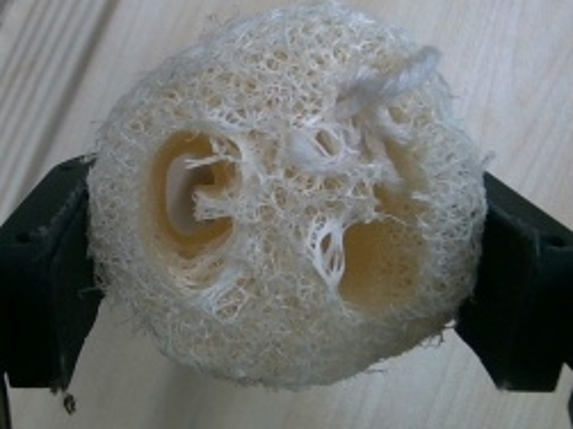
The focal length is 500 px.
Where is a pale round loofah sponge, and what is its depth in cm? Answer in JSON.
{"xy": [284, 181], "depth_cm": 7.5}
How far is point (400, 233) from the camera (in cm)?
7.8
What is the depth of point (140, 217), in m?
0.079
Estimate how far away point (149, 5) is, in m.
0.182
